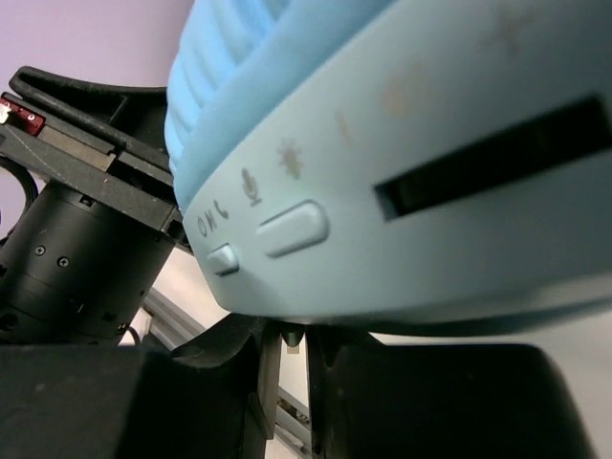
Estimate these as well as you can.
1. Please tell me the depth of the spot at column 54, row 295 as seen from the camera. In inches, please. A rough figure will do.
~6 in
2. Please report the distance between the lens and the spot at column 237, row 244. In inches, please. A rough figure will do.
~3 in
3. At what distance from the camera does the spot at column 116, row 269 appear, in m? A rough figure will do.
~0.15 m
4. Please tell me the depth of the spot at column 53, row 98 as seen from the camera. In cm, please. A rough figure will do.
~15 cm
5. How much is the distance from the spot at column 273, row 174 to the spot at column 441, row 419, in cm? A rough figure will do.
~4 cm
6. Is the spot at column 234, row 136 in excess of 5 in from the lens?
no
